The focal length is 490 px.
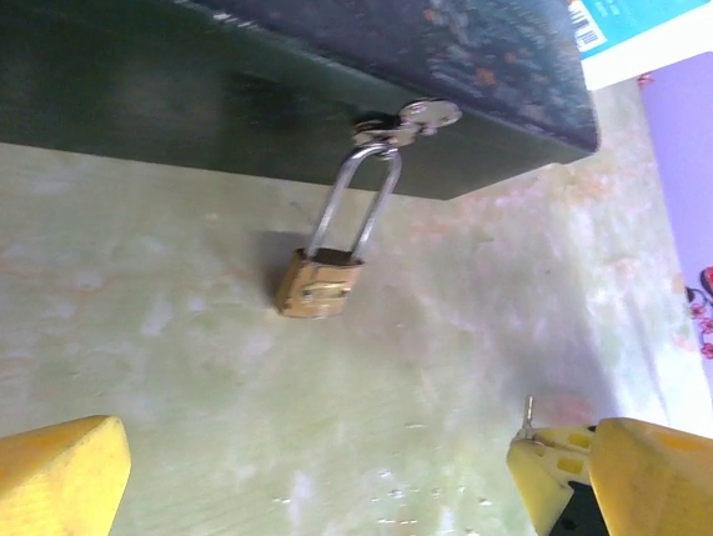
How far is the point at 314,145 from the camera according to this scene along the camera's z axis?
175 mm

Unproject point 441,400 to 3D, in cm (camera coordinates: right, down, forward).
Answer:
(4.3, 6.7, 25.1)

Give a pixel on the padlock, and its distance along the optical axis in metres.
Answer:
(321, 281), 0.185 metres

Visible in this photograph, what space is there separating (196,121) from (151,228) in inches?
1.73

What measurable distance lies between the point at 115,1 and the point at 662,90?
760 millimetres

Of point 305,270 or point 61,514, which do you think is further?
point 305,270

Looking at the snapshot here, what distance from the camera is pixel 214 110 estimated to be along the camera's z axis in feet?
0.45

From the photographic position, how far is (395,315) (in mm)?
239

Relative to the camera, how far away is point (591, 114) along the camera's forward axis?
22.8 centimetres

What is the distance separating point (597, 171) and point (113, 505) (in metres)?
0.48

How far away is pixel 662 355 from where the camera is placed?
19.22 inches

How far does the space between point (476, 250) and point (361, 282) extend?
0.330 feet

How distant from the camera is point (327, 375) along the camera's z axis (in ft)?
0.67

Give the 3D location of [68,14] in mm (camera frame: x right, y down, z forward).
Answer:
(-55, -48, 91)

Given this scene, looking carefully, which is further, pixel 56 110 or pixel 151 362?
pixel 151 362

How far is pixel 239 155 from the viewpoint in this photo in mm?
174

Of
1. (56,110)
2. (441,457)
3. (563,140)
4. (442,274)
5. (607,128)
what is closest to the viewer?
(56,110)

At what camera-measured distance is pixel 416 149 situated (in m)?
0.19
